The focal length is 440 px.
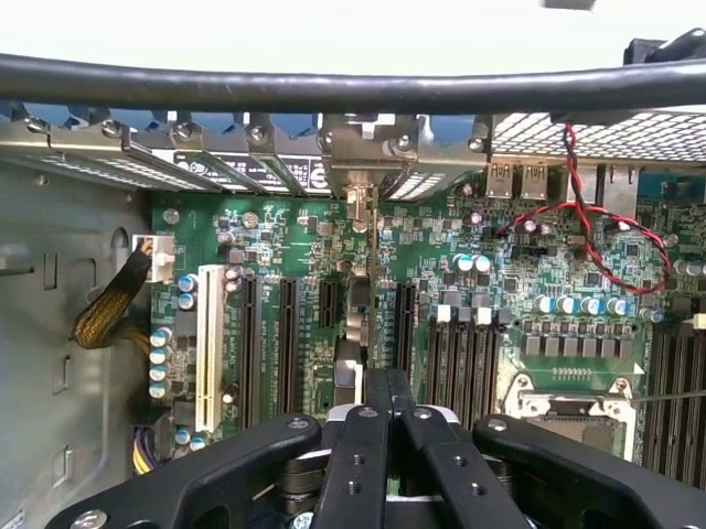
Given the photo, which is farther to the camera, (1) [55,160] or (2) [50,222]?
(2) [50,222]

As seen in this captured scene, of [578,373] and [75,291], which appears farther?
[578,373]

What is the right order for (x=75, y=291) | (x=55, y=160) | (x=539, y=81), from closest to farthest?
(x=539, y=81) < (x=55, y=160) < (x=75, y=291)

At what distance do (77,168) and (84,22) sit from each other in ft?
0.276

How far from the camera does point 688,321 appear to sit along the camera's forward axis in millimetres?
224

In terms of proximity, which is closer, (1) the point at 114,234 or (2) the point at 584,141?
(2) the point at 584,141

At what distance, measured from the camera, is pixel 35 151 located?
12.4cm

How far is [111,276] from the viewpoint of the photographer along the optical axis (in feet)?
0.683

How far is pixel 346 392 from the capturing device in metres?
0.165

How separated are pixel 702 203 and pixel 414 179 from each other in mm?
166

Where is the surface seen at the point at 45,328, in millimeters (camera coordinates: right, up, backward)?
(-116, -23, -163)

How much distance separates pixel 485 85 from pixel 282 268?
0.169 meters

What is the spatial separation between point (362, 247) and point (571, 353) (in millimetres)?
126

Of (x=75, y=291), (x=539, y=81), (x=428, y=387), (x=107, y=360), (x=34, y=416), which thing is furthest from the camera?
(x=428, y=387)

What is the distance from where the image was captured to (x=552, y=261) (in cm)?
23.5

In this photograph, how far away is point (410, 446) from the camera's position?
0.334 feet

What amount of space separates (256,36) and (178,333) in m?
0.187

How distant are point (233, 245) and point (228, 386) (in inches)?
2.98

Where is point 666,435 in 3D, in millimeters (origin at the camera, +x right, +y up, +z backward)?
(177, -94, -241)

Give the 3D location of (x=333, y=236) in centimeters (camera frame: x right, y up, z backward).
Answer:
(-1.0, 1.8, -23.3)

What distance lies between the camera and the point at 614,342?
231 mm

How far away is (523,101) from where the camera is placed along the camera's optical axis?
3.18 inches

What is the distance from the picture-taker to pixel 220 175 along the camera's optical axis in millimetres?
175
